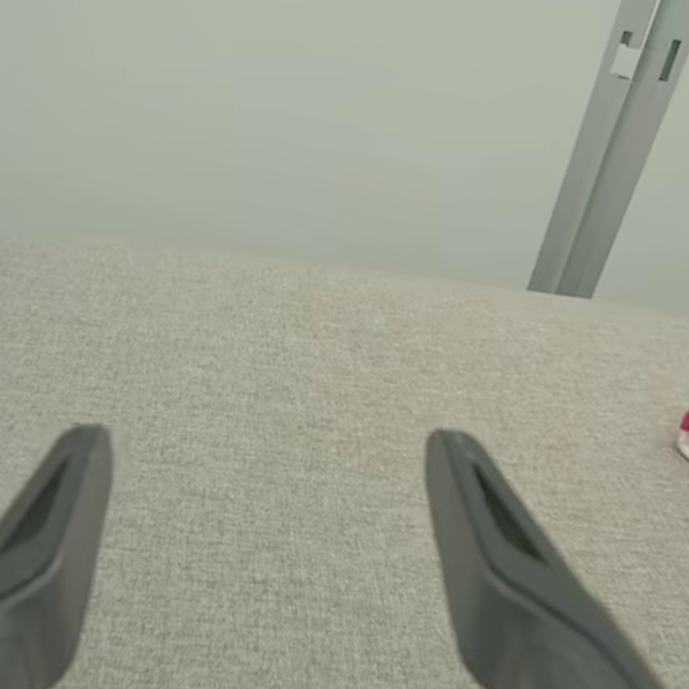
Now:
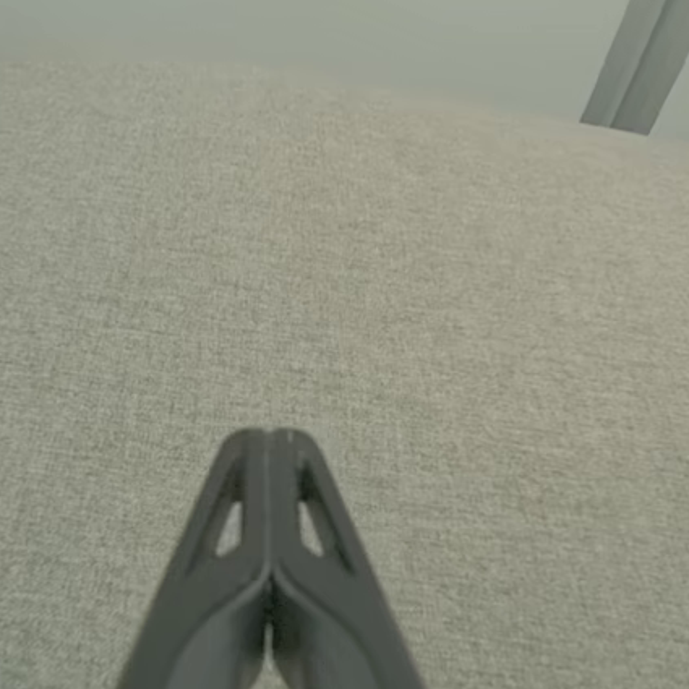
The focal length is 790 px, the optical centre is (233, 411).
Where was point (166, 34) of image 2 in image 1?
[142, 211]
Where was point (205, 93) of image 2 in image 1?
[174, 293]
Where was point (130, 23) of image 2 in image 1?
[108, 202]
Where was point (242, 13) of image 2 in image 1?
[211, 190]
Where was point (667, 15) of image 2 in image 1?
[601, 177]
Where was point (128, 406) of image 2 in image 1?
[104, 628]
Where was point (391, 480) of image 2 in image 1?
out of view
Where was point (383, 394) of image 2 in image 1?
[342, 601]
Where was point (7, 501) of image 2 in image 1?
out of view
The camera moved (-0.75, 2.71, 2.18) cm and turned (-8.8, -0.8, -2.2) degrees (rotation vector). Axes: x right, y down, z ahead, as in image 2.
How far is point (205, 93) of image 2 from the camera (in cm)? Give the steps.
Same point in image 1: (174, 293)
Lens distortion: small
Corrected for the turn = (174, 293) rotated by (8.8, 0.8, 2.2) degrees = (190, 163)
Parallax in y = 163 − 93 = 70 px
Pixels from centre = 163 − 411 = -248 px
Depth = (focal length × move down − pixels from centre × move ahead) / parallax = (790 × 2.71 − (-248) × 2.18) / 70 = (2140.9 − (-540.64)) / 70 = 2681.54 / 70 = 38.3 cm
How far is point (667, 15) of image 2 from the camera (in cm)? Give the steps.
Same point in image 1: (601, 177)
Lens distortion: too large to triangulate
Depth by eye ≈ 68.2 cm
